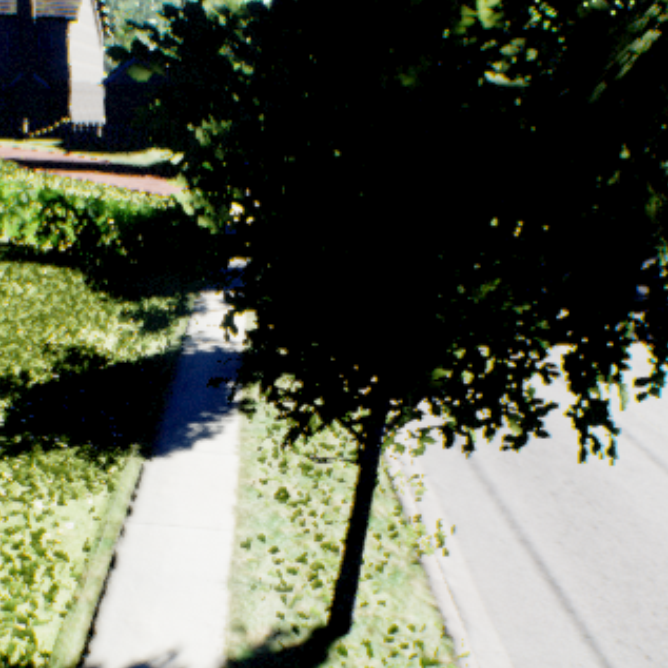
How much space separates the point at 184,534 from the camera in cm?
670

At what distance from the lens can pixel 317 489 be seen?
801 cm

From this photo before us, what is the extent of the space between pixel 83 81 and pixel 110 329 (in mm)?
41738

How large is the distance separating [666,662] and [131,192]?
91.0ft

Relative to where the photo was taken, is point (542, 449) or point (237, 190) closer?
point (237, 190)

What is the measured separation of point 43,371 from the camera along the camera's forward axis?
32.7 feet

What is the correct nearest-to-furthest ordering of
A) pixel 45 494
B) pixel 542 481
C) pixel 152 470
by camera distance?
pixel 45 494 → pixel 152 470 → pixel 542 481

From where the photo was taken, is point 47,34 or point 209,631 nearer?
point 209,631

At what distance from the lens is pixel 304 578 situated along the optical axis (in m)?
6.33

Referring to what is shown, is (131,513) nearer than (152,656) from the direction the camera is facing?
No

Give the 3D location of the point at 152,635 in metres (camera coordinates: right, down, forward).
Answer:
(-1.52, 2.54, 5.23)

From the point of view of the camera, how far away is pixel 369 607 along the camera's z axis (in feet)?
20.0

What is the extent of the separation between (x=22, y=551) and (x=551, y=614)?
16.9 ft

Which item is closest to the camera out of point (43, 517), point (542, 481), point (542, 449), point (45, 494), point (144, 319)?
point (43, 517)

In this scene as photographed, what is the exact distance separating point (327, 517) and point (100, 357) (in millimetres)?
5586

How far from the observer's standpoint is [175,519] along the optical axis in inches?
273

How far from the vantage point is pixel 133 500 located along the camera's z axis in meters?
7.16

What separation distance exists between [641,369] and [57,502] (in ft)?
38.4

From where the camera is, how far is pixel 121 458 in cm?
813

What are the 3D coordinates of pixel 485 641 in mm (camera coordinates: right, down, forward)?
(1335, 2782, 6100)

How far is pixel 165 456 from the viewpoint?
27.1ft

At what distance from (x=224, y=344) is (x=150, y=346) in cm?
143

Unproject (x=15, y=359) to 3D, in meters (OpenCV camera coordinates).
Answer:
(-5.19, 0.38, 10.31)
